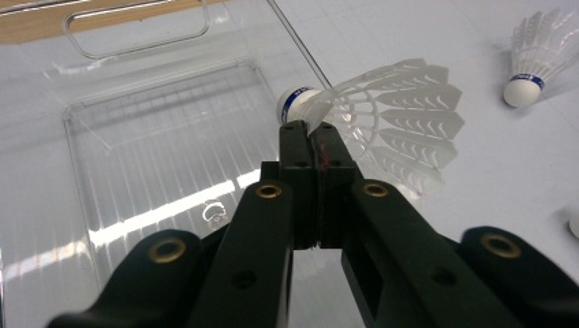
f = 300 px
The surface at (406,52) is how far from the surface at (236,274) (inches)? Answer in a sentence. The surface at (406,52) lies at a distance from the surface at (236,274) of about 11.6 inches.
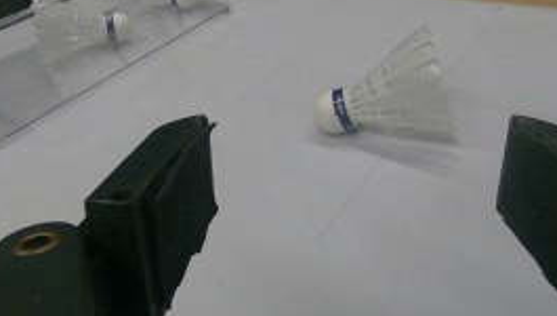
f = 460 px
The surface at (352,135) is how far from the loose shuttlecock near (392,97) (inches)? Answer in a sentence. The surface at (352,135) lies at a distance from the loose shuttlecock near (392,97) of about 1.6 inches.
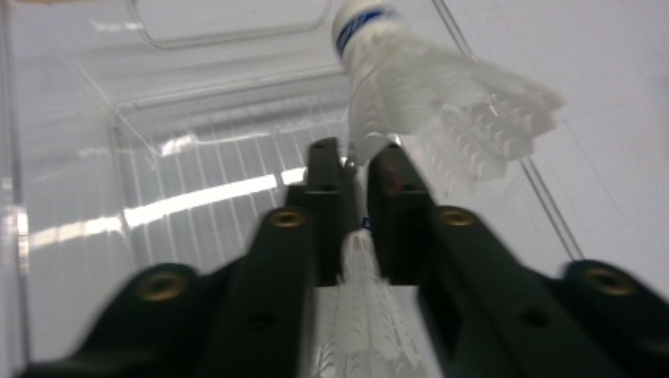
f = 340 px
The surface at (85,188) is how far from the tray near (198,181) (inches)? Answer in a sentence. The surface at (85,188) lies at a distance from the tray near (198,181) of about 2.0 inches.
